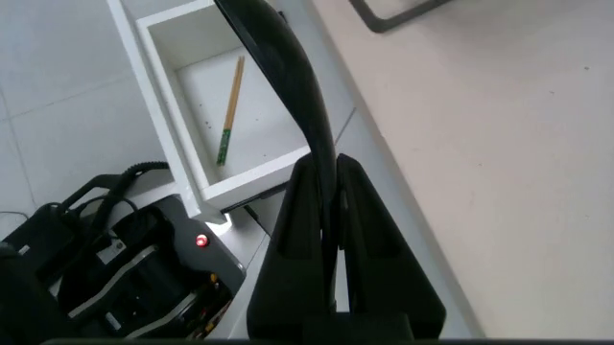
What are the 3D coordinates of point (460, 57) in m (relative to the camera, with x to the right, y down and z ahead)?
(0.108, -0.080, 0.212)

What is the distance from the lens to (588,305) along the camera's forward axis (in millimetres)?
185

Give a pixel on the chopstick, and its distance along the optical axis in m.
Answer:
(228, 113), 0.625 m

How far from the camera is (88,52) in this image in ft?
3.359

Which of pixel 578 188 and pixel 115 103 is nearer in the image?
pixel 578 188

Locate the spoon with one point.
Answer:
[287, 71]

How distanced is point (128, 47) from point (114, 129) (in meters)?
0.626

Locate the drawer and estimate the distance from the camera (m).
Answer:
(259, 125), 0.623 m

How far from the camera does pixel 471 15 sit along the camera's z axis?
0.721 ft

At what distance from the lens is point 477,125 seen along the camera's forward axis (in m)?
0.202

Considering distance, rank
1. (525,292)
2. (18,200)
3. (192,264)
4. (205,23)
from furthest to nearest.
(18,200) → (192,264) → (205,23) → (525,292)

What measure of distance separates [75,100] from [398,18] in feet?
3.745

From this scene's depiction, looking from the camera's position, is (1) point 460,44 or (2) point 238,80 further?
(2) point 238,80

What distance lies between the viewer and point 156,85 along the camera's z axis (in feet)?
1.571

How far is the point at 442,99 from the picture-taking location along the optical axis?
0.204 meters

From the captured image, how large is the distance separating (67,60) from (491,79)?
1.258m

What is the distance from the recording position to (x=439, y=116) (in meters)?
0.201

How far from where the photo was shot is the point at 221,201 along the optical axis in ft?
1.693

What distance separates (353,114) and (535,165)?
0.138 meters

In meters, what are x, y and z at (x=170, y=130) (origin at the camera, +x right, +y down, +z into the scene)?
(-0.194, -0.062, 0.447)
